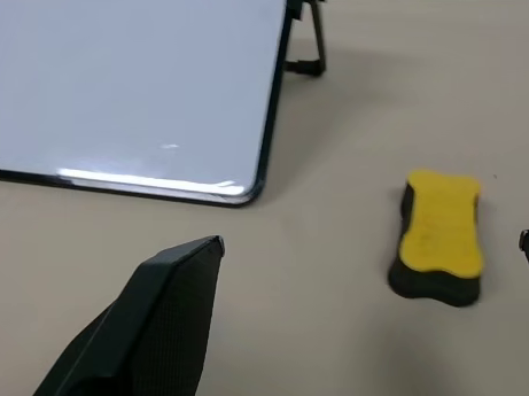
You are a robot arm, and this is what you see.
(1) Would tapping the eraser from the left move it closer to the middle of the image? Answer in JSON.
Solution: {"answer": "no"}
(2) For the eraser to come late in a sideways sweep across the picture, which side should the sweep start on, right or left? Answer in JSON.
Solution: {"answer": "left"}
